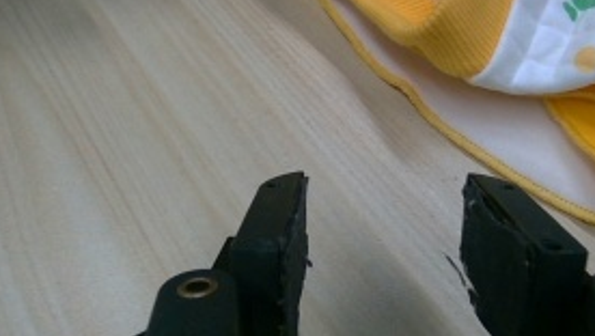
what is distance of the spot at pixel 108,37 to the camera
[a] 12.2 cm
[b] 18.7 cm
b
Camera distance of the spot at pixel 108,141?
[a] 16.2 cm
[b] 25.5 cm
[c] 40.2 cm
a
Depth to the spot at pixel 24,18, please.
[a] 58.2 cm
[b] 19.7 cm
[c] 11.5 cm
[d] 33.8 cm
b
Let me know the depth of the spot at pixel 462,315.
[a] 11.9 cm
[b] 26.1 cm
a
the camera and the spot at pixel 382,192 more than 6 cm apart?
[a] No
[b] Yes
b
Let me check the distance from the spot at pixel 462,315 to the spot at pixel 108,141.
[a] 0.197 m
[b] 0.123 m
b
